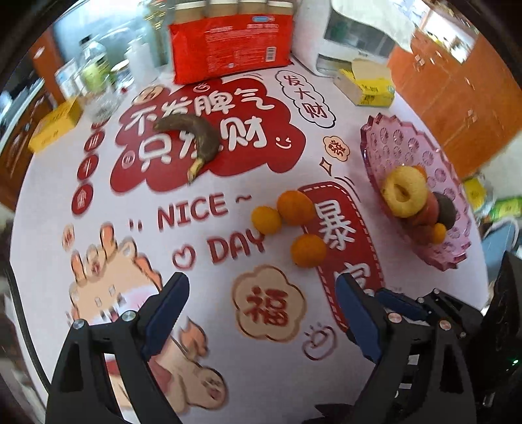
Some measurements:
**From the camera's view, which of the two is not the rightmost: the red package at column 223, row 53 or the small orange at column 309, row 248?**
the red package

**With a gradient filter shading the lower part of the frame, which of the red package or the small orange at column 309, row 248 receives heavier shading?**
the small orange

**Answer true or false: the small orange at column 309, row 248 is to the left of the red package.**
false

